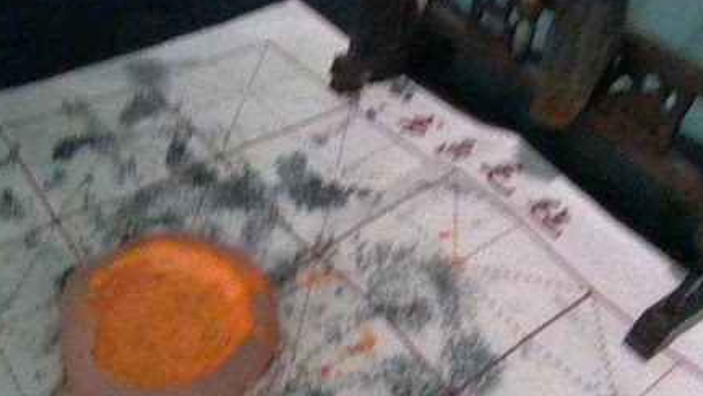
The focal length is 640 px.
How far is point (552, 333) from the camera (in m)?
0.30
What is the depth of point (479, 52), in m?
0.37
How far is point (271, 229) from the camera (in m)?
0.34
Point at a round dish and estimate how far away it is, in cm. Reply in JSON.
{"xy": [91, 375], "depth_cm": 25.8}
